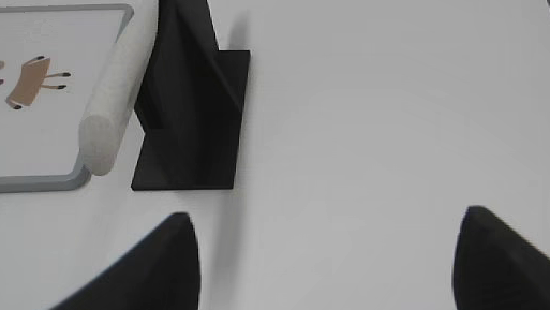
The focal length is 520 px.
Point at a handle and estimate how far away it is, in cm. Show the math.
Pixel: (112, 101)
Opposite edges: (100, 76), (138, 89)
Apparent size = √((138 - 100)² + (89 - 76)²) = 40 px
True size ≈ 2.0 cm
Depth = focal length · true size / apparent size = 520 · 2.0 / 40 = 26.0 cm
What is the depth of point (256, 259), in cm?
36.8
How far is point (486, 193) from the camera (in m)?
0.399
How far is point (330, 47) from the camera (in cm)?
49.9
